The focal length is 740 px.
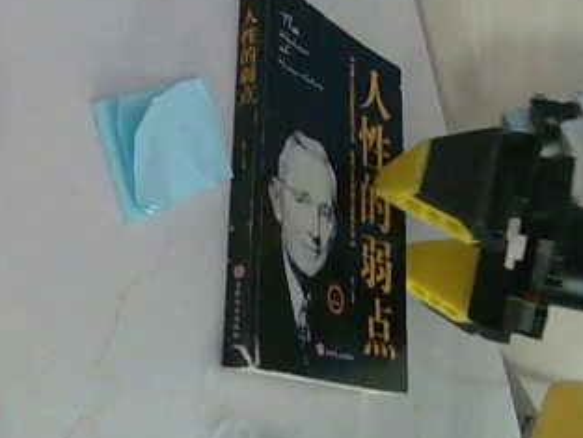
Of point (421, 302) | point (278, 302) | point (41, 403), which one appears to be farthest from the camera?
point (421, 302)

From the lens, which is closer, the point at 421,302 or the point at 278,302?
the point at 278,302

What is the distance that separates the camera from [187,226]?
327mm

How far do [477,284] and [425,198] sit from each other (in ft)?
0.319

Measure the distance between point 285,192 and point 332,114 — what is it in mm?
73

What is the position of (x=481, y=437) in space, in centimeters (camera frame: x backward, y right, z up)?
(-59.3, 13.9, -16.2)

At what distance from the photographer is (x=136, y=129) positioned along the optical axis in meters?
0.303

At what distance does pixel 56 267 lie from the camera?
260 mm

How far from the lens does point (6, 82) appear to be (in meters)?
0.249

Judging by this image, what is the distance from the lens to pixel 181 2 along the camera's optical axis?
0.344 metres

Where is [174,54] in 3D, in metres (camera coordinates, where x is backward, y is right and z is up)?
(-0.335, -0.055, 0.077)

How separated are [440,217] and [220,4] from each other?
156 mm

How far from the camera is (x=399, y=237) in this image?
1.533 ft

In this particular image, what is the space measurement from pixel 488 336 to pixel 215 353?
0.203 metres

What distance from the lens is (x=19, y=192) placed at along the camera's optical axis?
0.249m

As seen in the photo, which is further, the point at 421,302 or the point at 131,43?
the point at 421,302

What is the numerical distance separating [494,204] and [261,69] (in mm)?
131

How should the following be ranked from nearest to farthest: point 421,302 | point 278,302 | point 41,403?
point 41,403, point 278,302, point 421,302

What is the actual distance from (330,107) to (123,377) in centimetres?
20.6

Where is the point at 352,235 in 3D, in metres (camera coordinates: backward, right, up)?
(-0.424, 0.033, -0.009)

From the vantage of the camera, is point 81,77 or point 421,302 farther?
point 421,302

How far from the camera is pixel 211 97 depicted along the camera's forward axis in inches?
14.02

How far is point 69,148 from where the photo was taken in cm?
27.2
